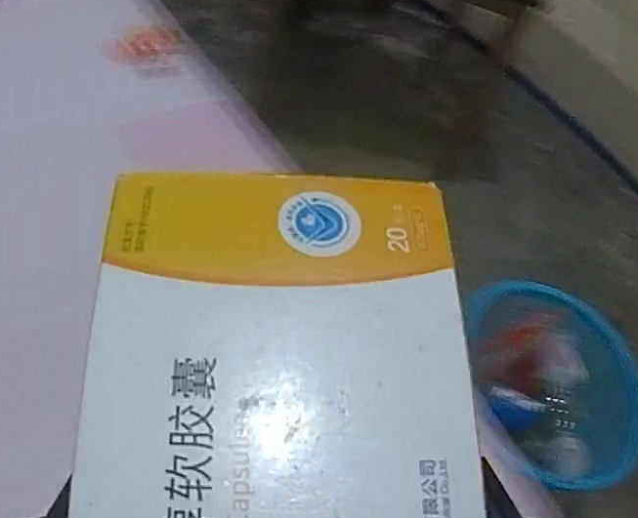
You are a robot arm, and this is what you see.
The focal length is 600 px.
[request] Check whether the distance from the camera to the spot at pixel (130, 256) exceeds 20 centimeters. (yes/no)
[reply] No.
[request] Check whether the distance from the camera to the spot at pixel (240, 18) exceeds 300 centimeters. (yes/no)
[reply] No.
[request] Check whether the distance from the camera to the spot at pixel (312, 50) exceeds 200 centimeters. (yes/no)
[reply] No.
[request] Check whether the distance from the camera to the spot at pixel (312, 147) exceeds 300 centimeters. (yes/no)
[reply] No.
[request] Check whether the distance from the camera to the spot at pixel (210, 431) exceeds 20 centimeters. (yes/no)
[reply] No.
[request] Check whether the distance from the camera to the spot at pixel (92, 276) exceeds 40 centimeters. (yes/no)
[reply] No.
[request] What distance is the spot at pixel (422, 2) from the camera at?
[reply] Roughly 154.2 centimeters.
